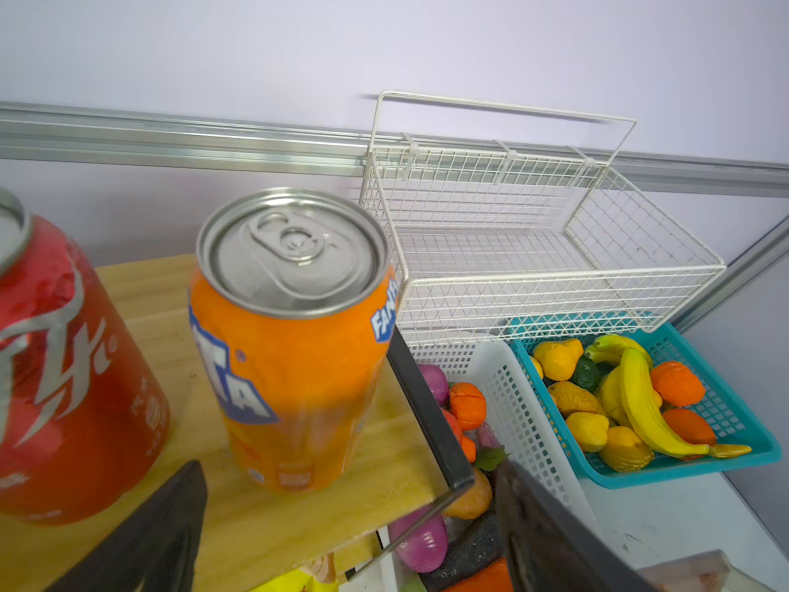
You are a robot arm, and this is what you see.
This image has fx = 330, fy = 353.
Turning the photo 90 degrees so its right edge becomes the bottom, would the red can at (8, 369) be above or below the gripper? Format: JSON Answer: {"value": "above"}
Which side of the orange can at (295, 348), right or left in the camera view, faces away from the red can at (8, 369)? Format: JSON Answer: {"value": "right"}
